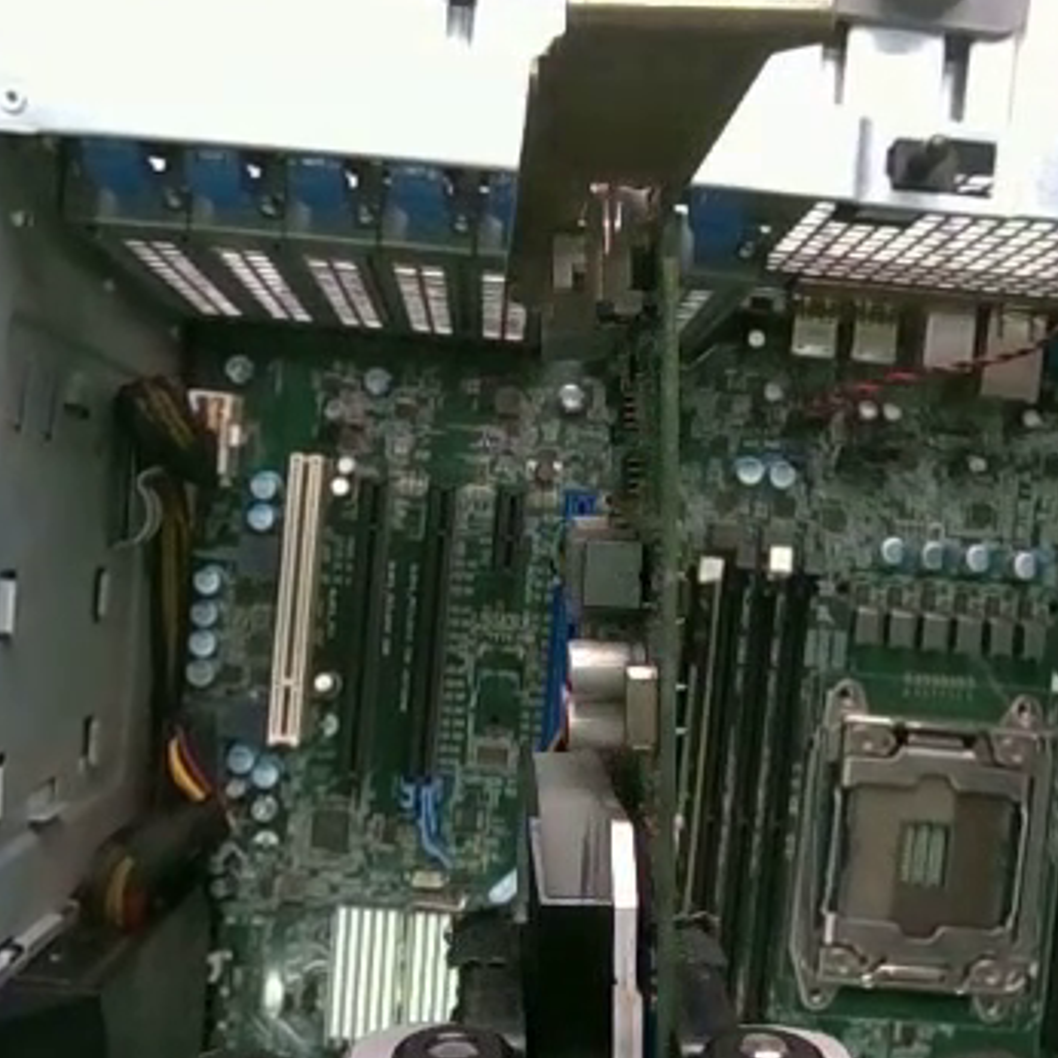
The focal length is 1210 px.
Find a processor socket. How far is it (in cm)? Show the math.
Location: (921, 854)
Edges: (914, 988), (928, 722)
Span in the image = √((928 - 914)² + (988 - 722)²) = 266 px
Real span ≈ 8.2 cm
Distance = focal length · real span / span in the image = 1210 · 8.2 / 266 = 37.3 cm
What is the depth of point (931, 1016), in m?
0.373
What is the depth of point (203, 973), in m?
0.348
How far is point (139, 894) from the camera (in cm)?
30.0
